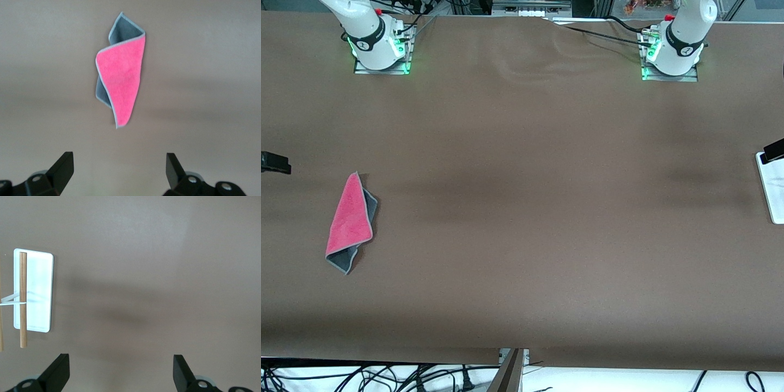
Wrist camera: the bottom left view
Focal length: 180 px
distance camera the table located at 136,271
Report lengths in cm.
~50.9 centimeters.

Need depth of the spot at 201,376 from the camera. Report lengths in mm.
~587 millimeters.

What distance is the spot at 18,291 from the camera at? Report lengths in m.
~0.517 meters.

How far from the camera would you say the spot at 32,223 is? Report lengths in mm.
~480 millimeters.

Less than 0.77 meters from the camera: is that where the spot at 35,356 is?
Yes.

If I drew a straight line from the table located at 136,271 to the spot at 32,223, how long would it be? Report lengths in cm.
~31.5 centimeters.

